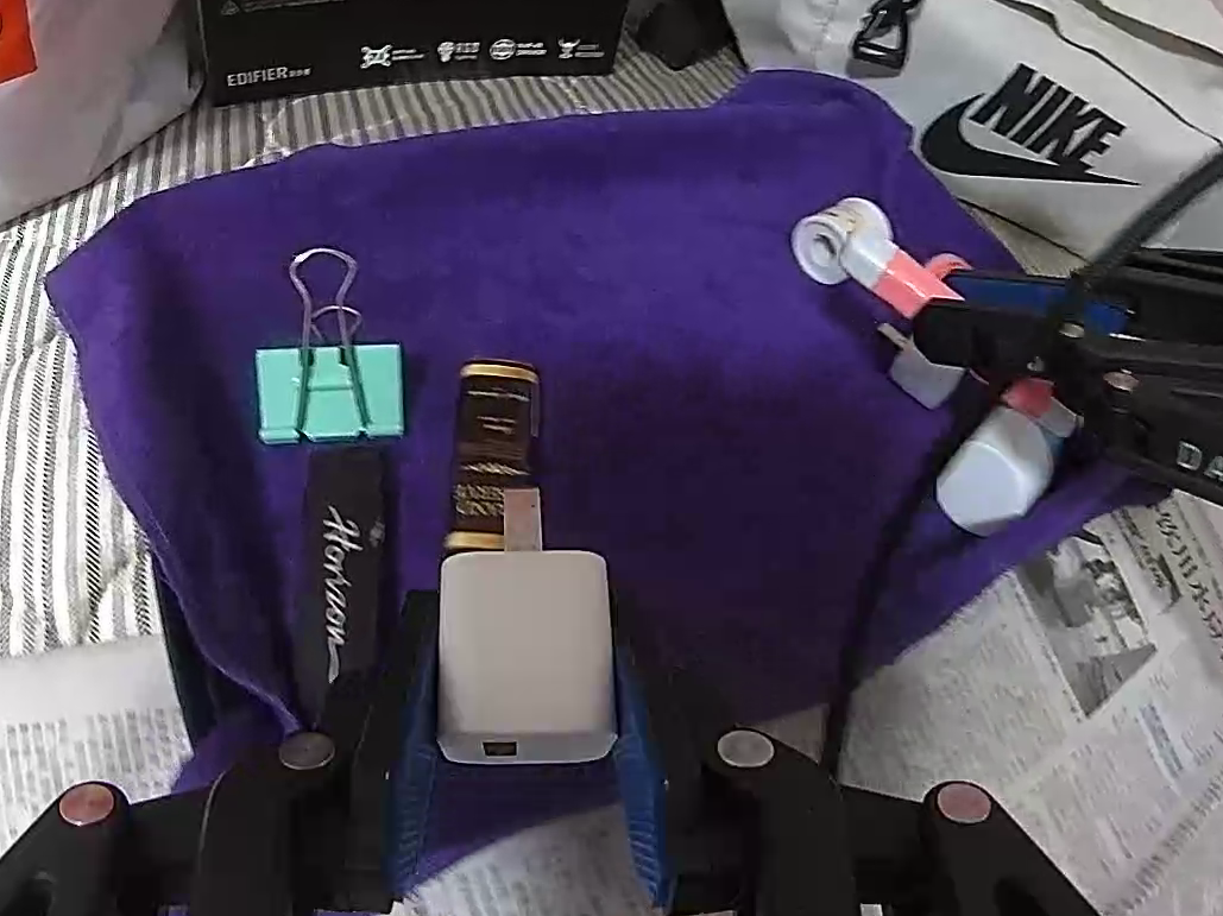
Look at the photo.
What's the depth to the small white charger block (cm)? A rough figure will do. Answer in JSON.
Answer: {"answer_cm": 10}
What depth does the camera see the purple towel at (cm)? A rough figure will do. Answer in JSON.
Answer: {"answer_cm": 23}
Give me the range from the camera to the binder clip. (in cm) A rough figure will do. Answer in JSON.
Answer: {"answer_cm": 20}
